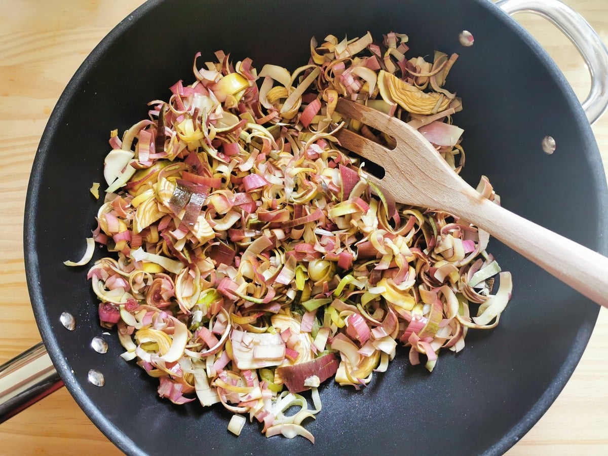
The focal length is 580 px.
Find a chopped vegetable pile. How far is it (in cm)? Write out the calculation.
Pixel: (285, 236)
Edges: (100, 315), (461, 157)
Size in pixels = sqrt((461 - 100)^2 + (315 - 157)^2) = 394 px
True size: about 21.5 cm
Distance = focal length * true size / size in pixels = 580 * 21.5 / 394 = 31.6 cm
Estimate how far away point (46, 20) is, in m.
0.347
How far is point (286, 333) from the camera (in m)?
0.314
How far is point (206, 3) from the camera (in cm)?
29.8
